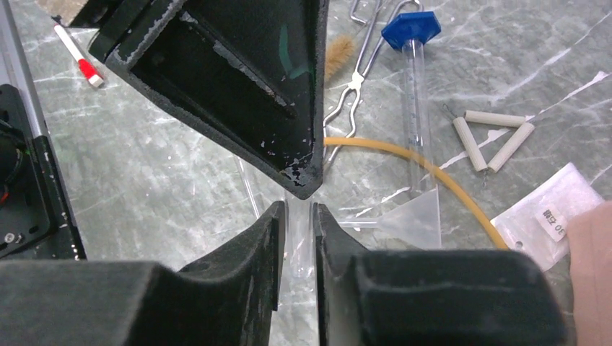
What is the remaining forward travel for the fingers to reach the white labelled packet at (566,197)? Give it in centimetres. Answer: 8.0 centimetres
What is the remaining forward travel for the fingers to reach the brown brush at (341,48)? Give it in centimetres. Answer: 23.0 centimetres
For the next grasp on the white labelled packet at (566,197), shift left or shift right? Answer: right
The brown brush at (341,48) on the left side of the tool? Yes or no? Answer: no
